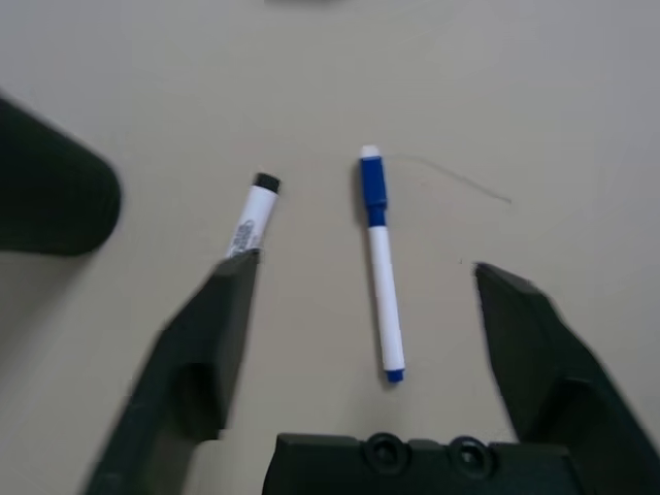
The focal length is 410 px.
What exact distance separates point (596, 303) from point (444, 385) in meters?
0.08

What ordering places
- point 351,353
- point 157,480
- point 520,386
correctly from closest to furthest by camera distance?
point 157,480 < point 520,386 < point 351,353

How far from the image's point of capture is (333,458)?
0.206 feet

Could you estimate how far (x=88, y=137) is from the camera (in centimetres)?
23.3

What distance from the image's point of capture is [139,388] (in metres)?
0.07

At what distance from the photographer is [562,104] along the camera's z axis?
0.654ft

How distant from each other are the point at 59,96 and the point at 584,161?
11.28 inches

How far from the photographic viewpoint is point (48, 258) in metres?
0.23

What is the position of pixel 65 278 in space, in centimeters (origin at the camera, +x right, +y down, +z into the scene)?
(-14.8, 1.7, 22.7)

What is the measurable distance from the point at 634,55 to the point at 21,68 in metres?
0.34

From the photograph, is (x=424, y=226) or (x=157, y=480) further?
(x=424, y=226)

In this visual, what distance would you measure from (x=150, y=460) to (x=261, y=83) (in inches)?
8.00

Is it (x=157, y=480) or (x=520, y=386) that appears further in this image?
(x=520, y=386)

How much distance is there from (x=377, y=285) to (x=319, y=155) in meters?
0.07

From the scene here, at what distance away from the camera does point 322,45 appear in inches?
8.78

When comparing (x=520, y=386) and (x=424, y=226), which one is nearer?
(x=520, y=386)

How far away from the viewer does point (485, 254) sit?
0.20 meters

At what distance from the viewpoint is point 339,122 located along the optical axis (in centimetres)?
21.5

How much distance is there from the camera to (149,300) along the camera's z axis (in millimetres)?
214

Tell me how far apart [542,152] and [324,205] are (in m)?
0.11

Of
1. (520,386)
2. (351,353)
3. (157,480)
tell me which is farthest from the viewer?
(351,353)

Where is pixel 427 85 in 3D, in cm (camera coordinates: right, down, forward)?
(5.0, -8.5, 21.2)

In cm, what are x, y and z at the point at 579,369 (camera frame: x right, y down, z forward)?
(4.9, 2.4, 8.0)
